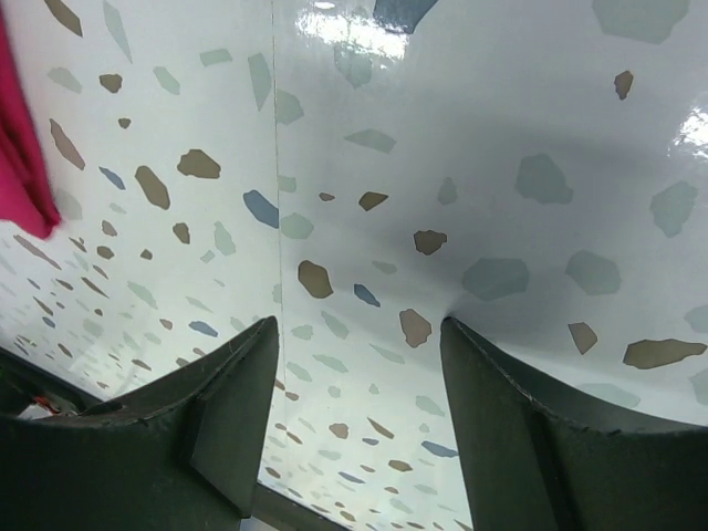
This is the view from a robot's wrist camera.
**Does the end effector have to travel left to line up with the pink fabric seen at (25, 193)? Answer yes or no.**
Yes.

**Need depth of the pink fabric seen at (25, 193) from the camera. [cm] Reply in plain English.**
19.1 cm.

